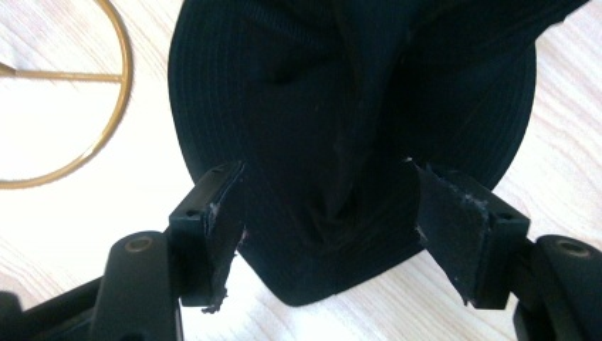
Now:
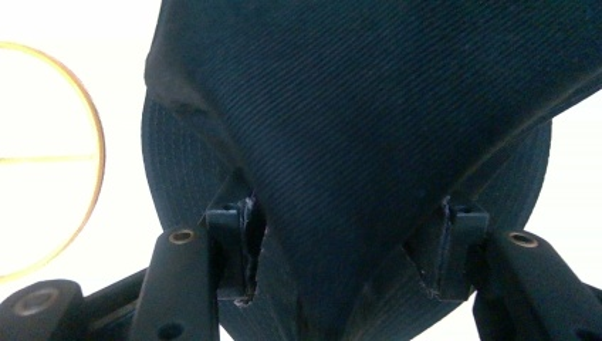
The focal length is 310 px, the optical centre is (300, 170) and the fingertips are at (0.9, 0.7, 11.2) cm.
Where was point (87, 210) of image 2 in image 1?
[103, 131]
